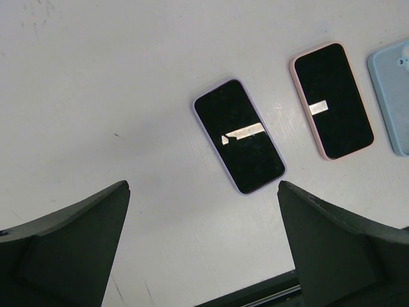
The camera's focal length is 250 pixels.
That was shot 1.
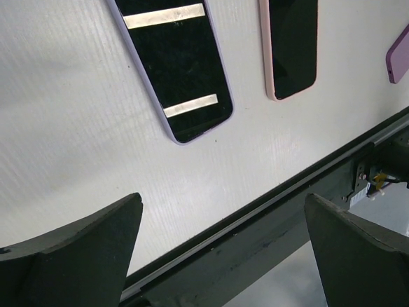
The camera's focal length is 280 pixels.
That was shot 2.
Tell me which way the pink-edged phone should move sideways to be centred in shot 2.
left

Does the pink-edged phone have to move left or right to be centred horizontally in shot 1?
left

